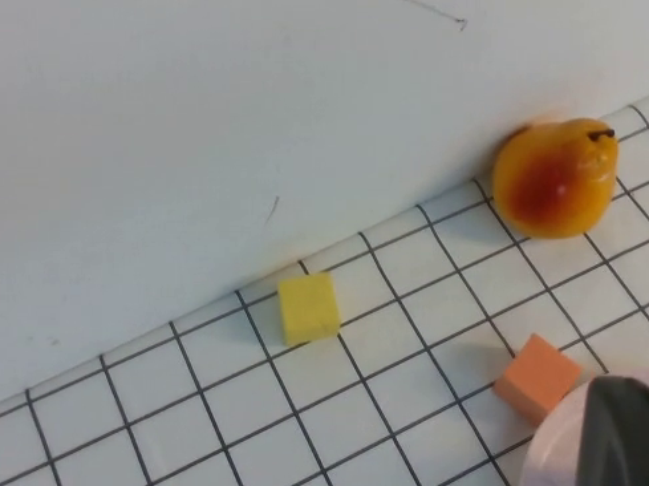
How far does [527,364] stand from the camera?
1.635 ft

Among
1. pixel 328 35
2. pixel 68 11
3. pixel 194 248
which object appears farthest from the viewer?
pixel 194 248

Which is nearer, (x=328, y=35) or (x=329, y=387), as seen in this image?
(x=328, y=35)

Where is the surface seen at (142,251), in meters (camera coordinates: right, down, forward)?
(-0.103, 0.005, 0.461)

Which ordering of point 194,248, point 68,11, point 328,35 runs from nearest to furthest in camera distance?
point 68,11 → point 328,35 → point 194,248

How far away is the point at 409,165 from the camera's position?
53.2 centimetres

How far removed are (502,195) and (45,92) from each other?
1.096 ft

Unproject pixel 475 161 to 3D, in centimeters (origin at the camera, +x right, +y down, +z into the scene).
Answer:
(10.9, -5.9, 57.8)

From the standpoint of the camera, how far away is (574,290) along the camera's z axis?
564 millimetres

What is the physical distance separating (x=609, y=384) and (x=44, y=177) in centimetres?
30.5

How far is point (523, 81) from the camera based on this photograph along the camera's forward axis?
50.8cm

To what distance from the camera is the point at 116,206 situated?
1.341 ft

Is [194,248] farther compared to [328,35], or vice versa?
[194,248]

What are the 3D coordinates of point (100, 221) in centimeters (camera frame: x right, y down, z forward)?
(-11.4, -1.1, 41.3)

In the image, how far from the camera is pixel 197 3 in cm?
31.3

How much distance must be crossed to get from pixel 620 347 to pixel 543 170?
13.1 cm

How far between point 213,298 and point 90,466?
0.132 m

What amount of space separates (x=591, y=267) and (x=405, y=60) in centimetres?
24.1

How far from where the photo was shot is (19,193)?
0.363m

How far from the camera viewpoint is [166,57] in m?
0.332

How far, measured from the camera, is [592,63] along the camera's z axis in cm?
53.1

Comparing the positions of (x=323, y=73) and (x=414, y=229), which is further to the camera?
(x=414, y=229)

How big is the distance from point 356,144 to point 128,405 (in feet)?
0.757
